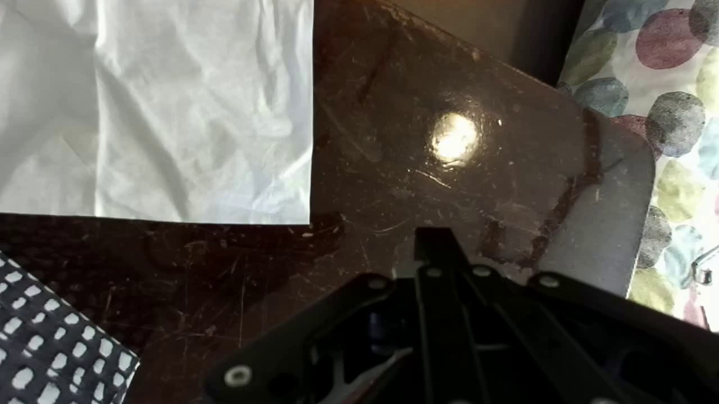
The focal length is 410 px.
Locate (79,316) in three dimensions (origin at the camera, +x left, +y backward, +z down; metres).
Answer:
(0.127, -0.184, 0.050)

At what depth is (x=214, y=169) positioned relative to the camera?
8.10 inches

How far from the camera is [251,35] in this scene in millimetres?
212

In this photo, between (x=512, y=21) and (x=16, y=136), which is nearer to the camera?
(x=16, y=136)

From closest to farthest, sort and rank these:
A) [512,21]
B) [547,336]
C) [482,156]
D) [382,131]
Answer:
1. [547,336]
2. [382,131]
3. [482,156]
4. [512,21]

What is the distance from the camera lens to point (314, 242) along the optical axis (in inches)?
9.04

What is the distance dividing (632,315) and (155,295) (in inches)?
7.82

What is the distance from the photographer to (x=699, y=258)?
2.975 feet

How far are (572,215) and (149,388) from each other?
0.279 m

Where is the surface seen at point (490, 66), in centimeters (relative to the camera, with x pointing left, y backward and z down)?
(-8.2, -26.4, -8.9)

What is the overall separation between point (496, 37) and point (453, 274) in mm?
1227

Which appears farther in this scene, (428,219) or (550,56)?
(550,56)

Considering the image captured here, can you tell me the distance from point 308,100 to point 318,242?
78 mm

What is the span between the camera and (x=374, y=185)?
0.240m

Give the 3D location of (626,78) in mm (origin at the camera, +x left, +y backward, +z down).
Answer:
(-594, -929, -285)

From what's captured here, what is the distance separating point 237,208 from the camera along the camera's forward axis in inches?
8.38

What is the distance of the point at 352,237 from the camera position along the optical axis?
9.32 inches

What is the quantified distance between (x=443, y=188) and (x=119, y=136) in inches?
6.92

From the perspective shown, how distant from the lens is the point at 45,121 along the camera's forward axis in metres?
0.182

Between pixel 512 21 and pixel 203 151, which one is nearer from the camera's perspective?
pixel 203 151

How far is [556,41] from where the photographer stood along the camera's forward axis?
1.250 m

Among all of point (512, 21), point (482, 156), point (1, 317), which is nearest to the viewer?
point (1, 317)

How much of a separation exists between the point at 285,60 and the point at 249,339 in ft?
0.490
